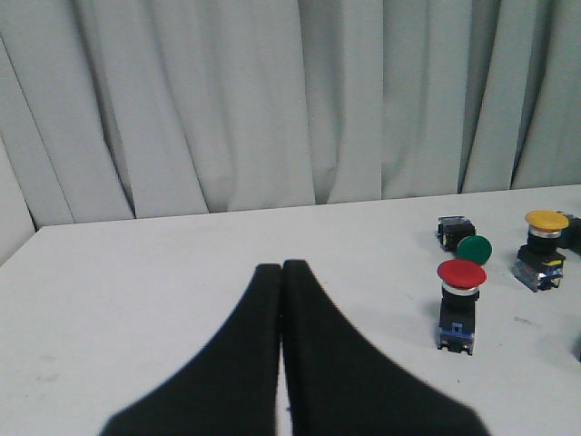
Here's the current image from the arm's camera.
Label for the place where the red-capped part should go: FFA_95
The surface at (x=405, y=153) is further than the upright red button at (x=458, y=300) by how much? 270 mm
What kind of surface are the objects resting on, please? A plain white tabletop
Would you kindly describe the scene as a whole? Several small dark parts with coloured round caps, including red, yellow and green ones, sit towards the right side of a white surface. Some are standing upright and at least one is lying down, while a pale curtain hangs behind. A dark, pointed shape that looks like part of the gripper rises from the bottom of the view.
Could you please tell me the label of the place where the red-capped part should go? FFA_95
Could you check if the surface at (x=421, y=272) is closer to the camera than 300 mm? no
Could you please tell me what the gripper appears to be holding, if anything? Nothing that can be seen
